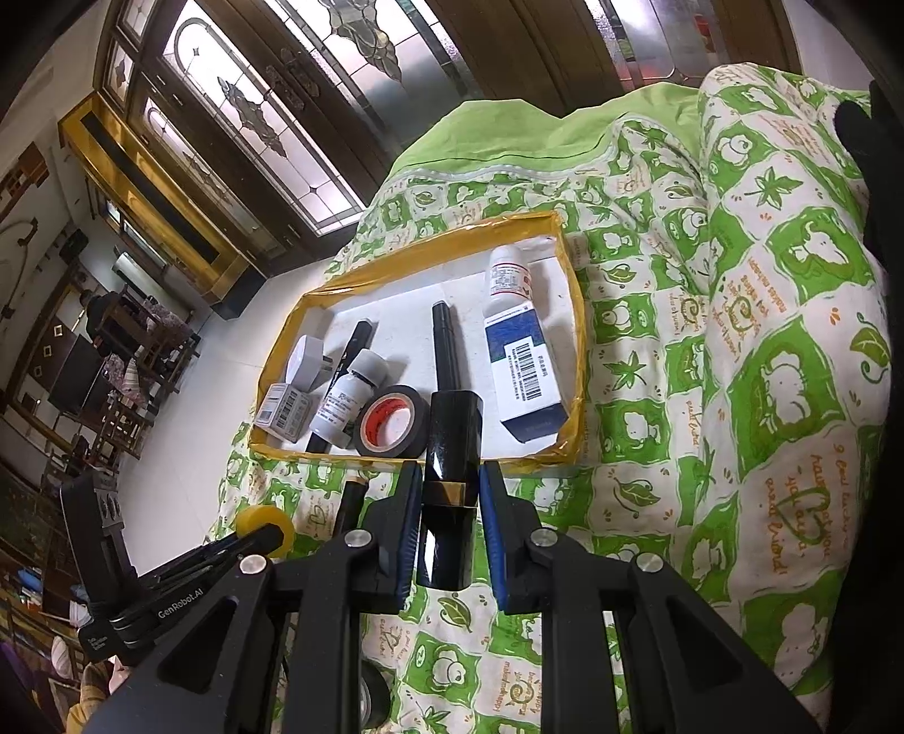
Toward which side of the frame must the cloth seen at 739,358 be moved to get to the blue-white box seen at 529,398? Say left or right. Left
If someone dragged the blue-white box seen at 529,398 to the cloth seen at 739,358, would that drag bring the object closer to the camera or farther from it? Closer
Quick one: the blue-white box seen at 529,398 narrower than 0.06m? Yes
